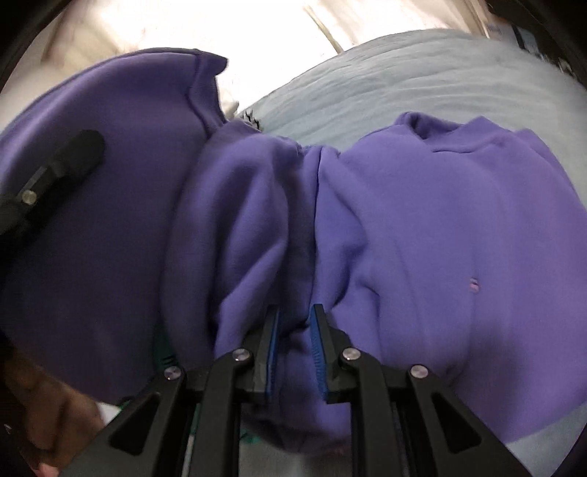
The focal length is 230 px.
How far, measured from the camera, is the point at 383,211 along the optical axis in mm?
128

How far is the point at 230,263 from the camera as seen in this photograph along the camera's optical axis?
0.098 metres

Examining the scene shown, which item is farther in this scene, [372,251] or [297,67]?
[297,67]

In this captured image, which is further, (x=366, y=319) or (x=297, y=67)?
(x=297, y=67)

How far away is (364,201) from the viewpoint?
13.5cm

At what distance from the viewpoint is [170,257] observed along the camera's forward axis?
9.0cm

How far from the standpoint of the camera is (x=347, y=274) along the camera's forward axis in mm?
126

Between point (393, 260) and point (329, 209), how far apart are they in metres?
0.057

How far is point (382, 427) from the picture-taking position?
0.140ft

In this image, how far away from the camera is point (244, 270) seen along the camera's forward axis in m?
0.100

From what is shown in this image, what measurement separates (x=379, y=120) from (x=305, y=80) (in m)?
0.648

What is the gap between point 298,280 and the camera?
0.427 ft

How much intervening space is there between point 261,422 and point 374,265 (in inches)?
4.04

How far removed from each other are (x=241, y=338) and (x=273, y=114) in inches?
27.55

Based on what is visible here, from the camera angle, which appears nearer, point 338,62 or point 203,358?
point 203,358

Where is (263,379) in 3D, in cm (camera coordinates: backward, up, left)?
(-6.8, -4.4, 1.1)

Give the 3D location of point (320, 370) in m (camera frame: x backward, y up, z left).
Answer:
(-0.075, -0.045, -0.010)
